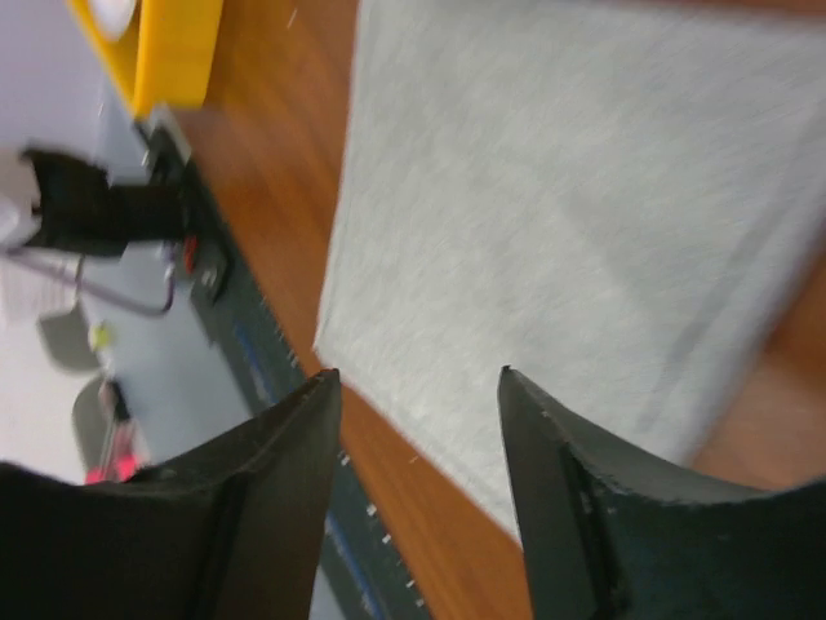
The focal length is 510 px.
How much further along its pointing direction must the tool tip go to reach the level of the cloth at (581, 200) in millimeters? Roughly 96 mm.
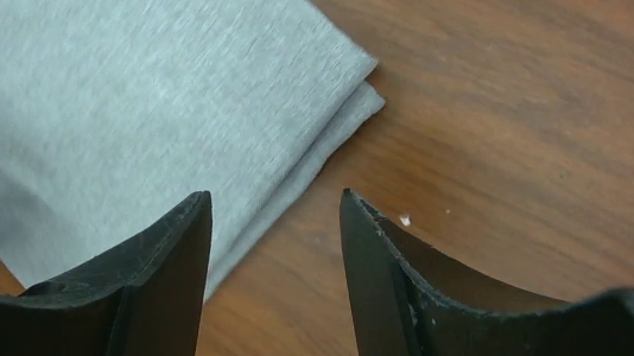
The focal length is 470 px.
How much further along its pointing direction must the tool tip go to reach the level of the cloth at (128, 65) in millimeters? Roughly 132 mm.
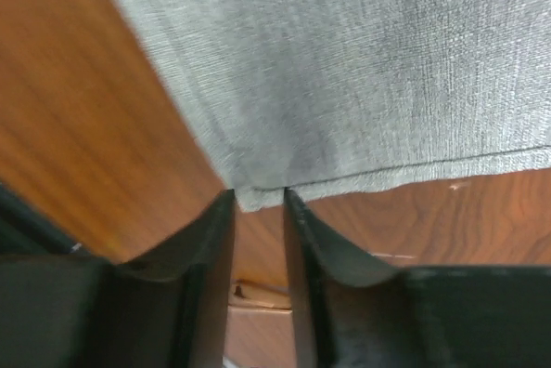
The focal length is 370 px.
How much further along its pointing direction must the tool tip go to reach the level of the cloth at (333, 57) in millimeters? Roughly 11 mm.
